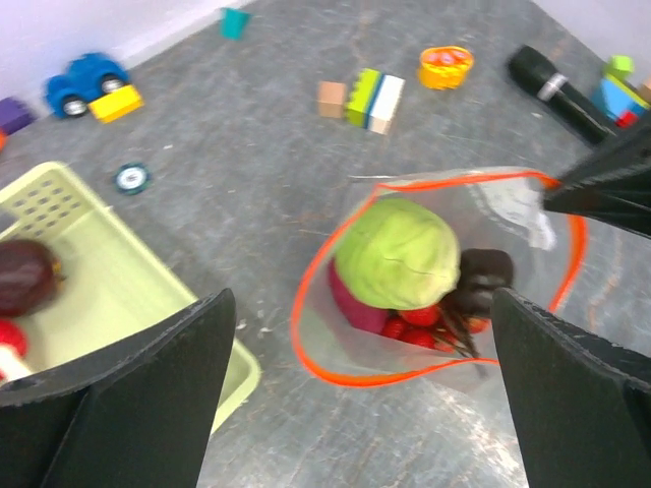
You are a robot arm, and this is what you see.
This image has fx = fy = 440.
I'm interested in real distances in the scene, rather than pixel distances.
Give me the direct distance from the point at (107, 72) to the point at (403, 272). 44.6 cm
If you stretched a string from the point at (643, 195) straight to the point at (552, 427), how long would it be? 17.2 cm
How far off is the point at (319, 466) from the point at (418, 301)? 21.3 cm
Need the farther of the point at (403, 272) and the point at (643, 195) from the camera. the point at (403, 272)
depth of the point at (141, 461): 9.1 cm
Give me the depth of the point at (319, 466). 42.3 cm
